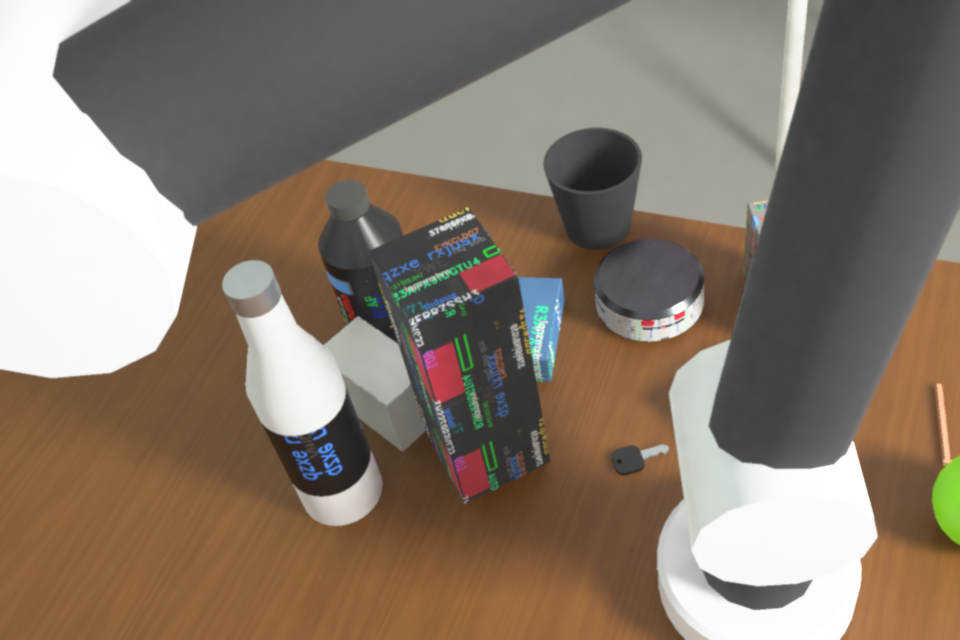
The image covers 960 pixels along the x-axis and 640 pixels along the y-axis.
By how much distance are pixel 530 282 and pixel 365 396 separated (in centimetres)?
16.9

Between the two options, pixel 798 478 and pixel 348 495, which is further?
pixel 348 495

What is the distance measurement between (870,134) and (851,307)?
3.51 inches

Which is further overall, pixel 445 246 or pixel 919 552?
pixel 919 552

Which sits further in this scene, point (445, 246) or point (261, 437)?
point (261, 437)

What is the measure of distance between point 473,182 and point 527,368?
4.418 ft

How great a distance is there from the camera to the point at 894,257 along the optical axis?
43.5 centimetres

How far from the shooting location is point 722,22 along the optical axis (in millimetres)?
2230

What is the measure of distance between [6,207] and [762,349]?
327 millimetres

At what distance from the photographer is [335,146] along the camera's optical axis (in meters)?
0.353

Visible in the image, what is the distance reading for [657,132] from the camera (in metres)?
2.045

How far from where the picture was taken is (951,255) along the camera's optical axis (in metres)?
1.758

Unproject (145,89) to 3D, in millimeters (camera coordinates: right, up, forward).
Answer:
(-99, 68, 328)

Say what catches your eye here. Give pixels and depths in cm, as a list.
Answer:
- hex key [942, 425]: 77.0 cm
- cup [594, 171]: 94.0 cm

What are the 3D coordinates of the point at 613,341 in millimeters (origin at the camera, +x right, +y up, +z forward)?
(104, -17, 865)

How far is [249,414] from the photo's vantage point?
2.855ft

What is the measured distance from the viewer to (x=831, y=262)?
1.457ft

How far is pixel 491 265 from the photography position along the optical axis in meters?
0.658
